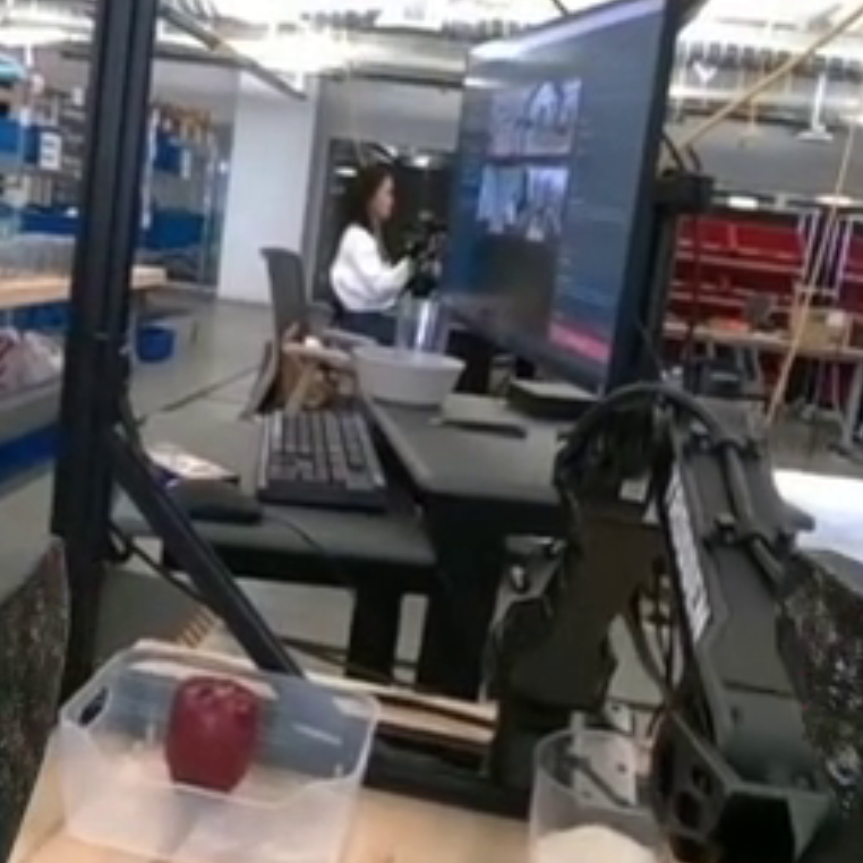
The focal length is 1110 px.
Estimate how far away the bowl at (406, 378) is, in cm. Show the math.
Physical span ≈ 15.9 cm
Edges: (355, 371), (453, 384)
Span in the image = √((453 − 355)² + (384 − 371)²) = 99 px
Depth = focal length × physical span ÷ span in the image = 1110 × 15.9 ÷ 99 = 178.3 cm
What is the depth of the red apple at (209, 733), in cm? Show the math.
Physical span ≈ 6.1 cm
Edges: (167, 726), (255, 741)
Span in the image = √((255 − 167)² + (741 − 726)²) = 89 px
Depth = focal length × physical span ÷ span in the image = 1110 × 6.1 ÷ 89 = 76.1 cm
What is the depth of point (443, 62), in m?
4.939
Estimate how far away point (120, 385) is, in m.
0.825
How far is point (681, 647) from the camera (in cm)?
38.3
